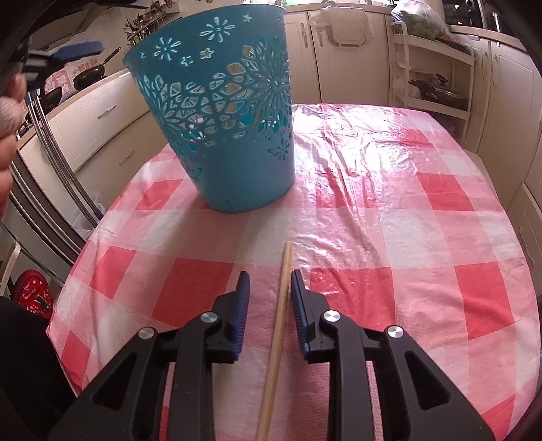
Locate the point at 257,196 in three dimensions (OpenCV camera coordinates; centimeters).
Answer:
(-1.2, -2.5, 17.4)

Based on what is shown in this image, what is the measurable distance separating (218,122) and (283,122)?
52 millimetres

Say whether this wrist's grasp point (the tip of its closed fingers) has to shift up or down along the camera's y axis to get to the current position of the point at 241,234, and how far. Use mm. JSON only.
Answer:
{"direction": "up", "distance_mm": 31}

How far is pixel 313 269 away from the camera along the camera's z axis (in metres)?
0.14

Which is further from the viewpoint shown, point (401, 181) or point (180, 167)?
point (180, 167)

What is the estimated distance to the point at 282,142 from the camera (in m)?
0.15

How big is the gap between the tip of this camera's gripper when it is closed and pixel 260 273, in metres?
0.01

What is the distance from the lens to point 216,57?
0.08 meters

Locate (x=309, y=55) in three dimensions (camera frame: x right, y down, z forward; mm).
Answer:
(187, -837, 748)

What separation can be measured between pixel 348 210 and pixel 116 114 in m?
1.34

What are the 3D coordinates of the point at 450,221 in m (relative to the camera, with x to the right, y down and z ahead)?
(0.154, -0.005, 0.130)

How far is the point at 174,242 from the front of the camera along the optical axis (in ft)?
0.58

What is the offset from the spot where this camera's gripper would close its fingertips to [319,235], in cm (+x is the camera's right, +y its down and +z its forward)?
(3.5, -3.0, 2.2)

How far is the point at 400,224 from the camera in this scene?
141 millimetres

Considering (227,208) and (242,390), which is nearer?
(242,390)

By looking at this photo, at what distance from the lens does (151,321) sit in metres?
0.12

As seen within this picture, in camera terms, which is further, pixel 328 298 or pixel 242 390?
pixel 328 298

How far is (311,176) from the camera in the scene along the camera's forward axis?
200 mm

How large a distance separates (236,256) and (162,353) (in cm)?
9.7

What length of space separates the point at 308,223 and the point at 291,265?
40 mm

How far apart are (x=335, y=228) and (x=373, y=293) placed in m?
0.06

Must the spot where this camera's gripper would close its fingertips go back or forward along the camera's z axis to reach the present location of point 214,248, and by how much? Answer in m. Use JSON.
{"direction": "forward", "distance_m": 0.033}

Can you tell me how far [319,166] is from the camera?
0.21m

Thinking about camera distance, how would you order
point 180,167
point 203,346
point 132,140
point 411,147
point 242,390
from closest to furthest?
point 203,346
point 242,390
point 411,147
point 180,167
point 132,140

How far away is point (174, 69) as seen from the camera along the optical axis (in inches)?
3.27

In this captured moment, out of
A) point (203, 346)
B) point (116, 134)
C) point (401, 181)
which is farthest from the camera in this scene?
point (116, 134)

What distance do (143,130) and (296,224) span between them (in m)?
1.44
